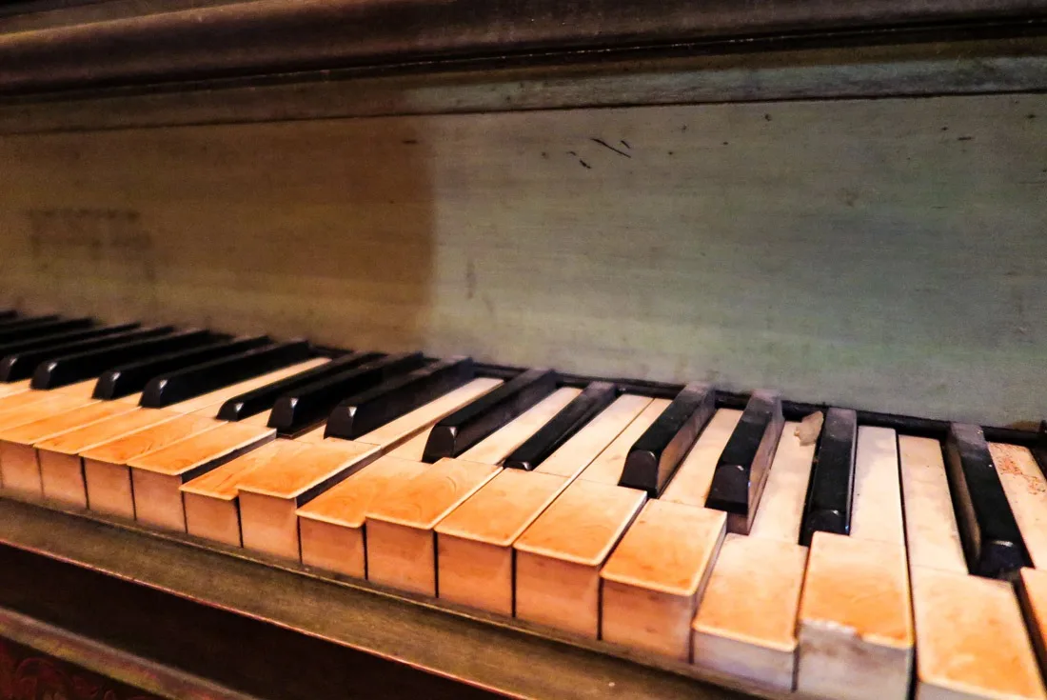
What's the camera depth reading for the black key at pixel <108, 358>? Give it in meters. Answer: 0.377
